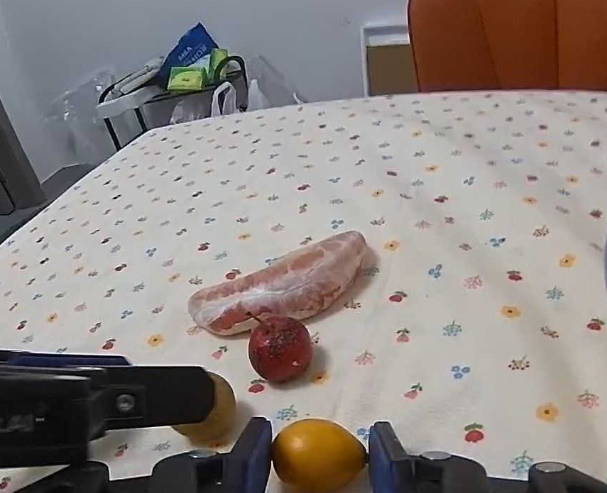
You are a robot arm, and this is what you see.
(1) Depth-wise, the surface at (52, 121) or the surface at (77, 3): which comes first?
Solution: the surface at (77, 3)
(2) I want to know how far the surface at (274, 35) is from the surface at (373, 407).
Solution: roughly 194 centimetres
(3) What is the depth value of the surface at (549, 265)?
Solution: roughly 22 centimetres
